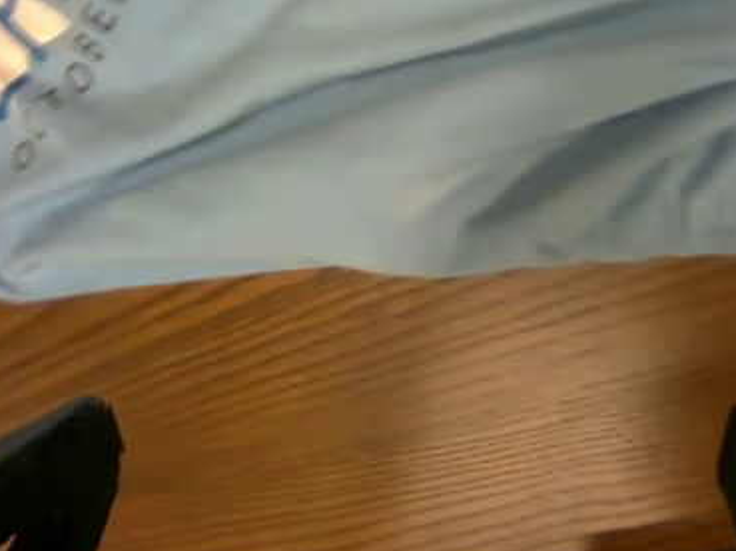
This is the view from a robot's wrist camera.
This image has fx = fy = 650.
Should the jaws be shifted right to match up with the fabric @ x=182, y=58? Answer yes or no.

no

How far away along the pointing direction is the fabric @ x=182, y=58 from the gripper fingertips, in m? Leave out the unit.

0.23

